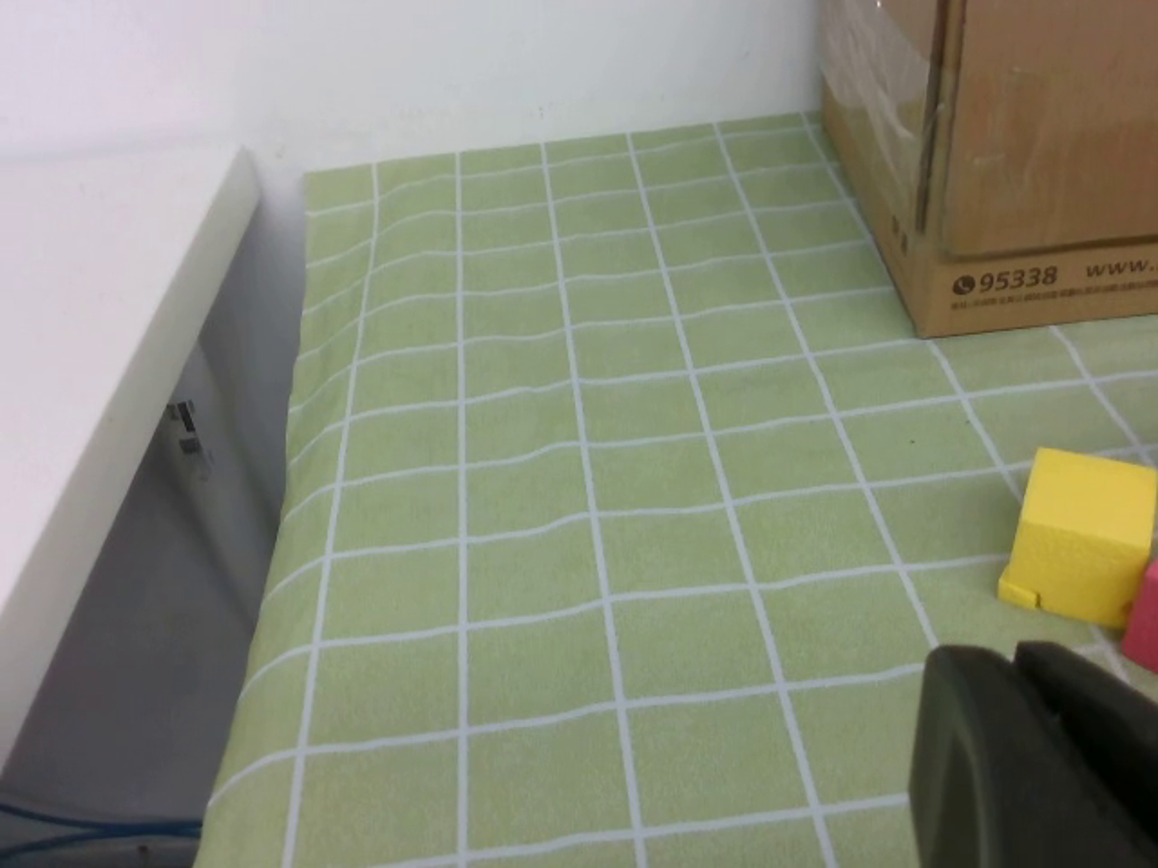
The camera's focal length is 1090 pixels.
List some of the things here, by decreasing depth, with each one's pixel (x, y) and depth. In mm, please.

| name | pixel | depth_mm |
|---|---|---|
| brown cardboard box | [999, 158] | 408 |
| yellow block | [1082, 547] | 334 |

